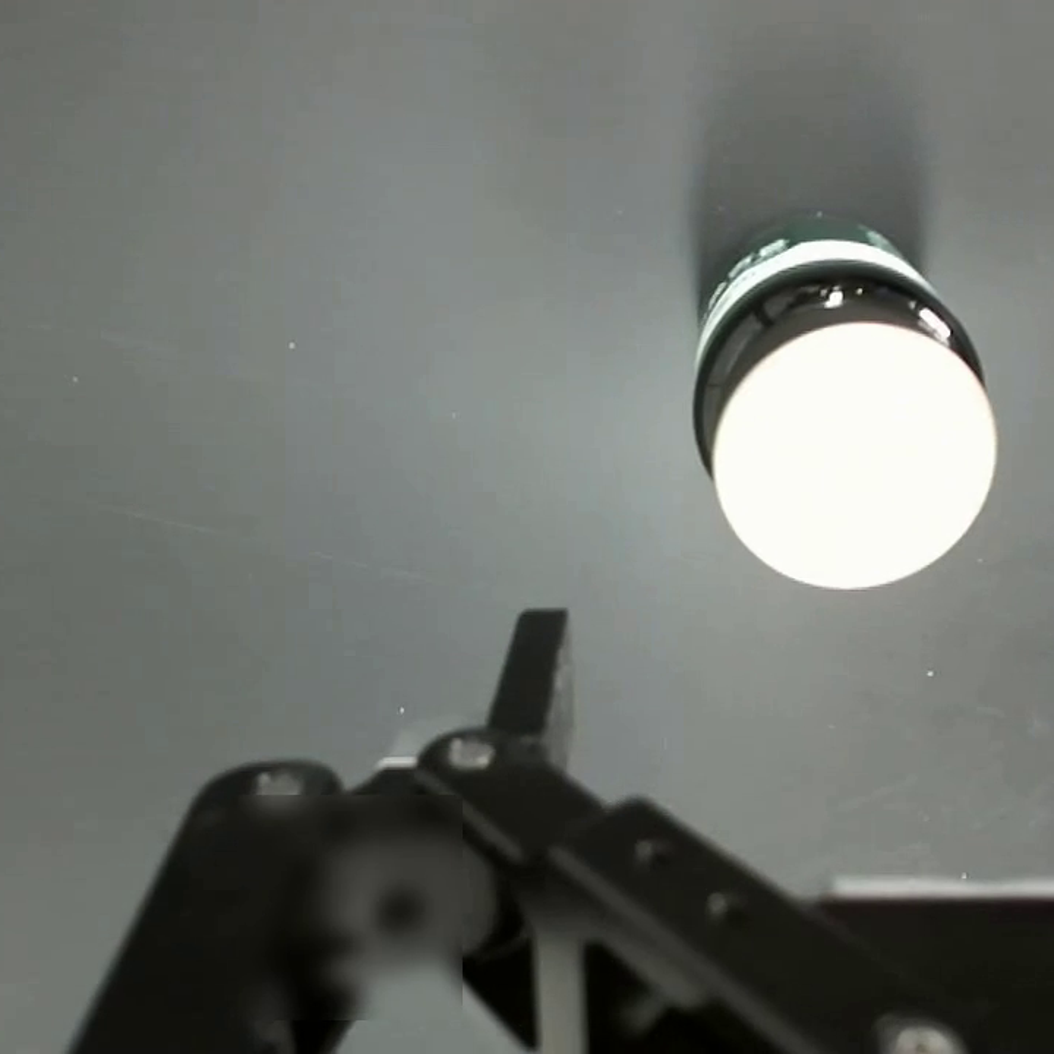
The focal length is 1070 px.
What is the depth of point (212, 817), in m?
0.103
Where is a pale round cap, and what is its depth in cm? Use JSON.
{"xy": [858, 429], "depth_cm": 19.0}
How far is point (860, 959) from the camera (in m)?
0.076
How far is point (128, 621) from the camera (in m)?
0.366
